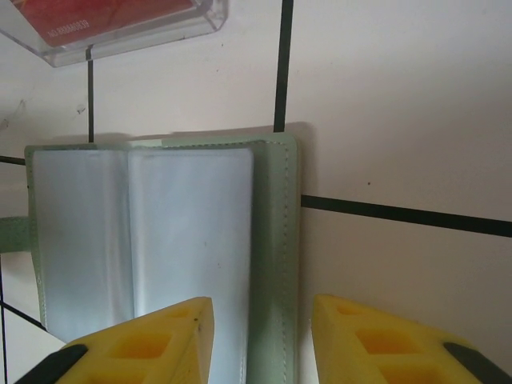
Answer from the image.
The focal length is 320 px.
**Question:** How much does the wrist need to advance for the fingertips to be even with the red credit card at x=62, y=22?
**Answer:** approx. 8 cm

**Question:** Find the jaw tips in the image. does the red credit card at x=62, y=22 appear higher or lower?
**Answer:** higher

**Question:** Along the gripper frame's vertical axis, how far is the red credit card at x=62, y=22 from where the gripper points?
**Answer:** up 8 cm

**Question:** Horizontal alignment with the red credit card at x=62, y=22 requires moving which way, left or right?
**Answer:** left

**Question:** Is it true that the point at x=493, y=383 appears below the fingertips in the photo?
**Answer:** yes

